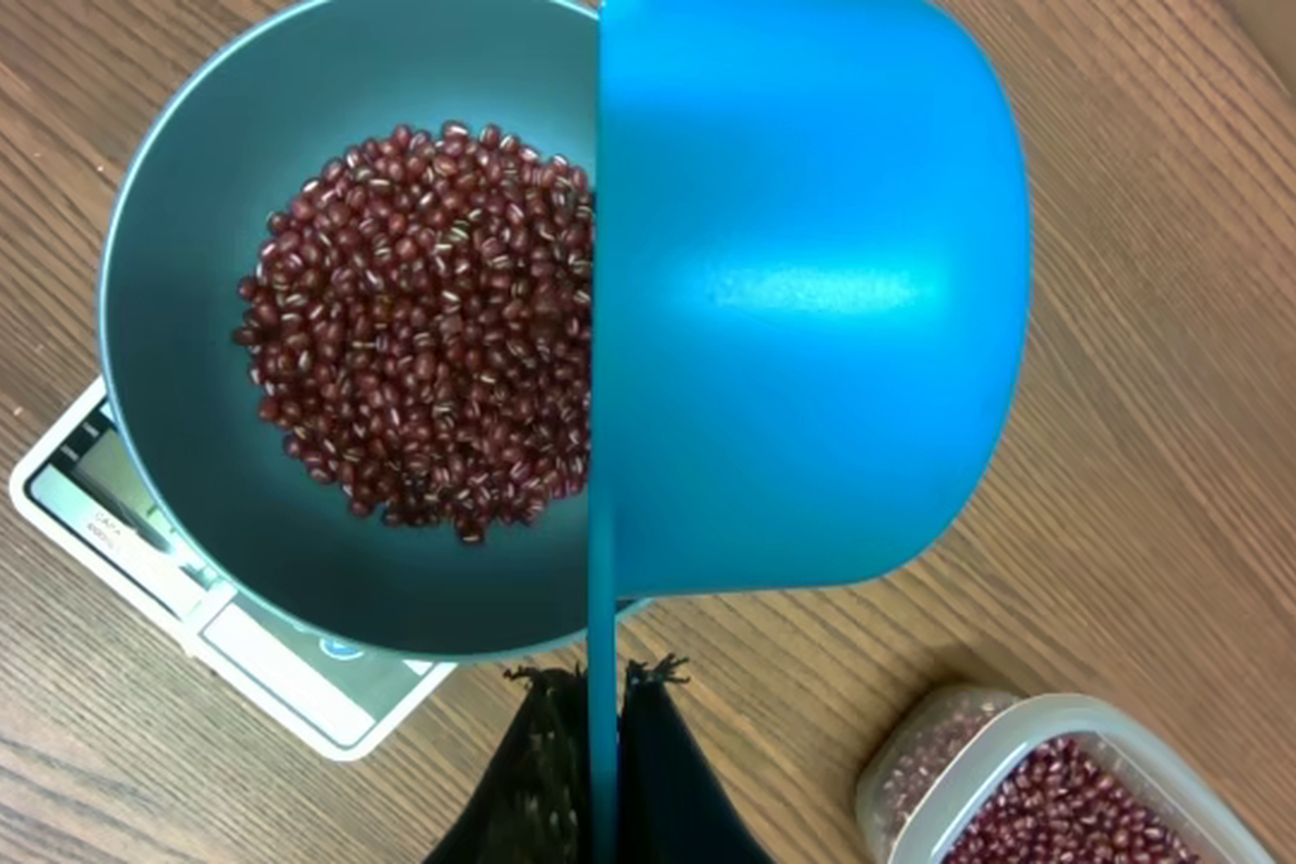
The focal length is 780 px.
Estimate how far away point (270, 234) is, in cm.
22.3
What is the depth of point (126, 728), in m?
0.276
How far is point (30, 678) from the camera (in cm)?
26.9
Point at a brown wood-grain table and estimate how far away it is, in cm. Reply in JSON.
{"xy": [1203, 265], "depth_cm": 34.3}
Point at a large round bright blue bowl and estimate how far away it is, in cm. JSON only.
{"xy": [162, 286], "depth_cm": 19.2}
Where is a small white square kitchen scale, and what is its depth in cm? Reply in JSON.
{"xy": [111, 519], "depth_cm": 25.6}
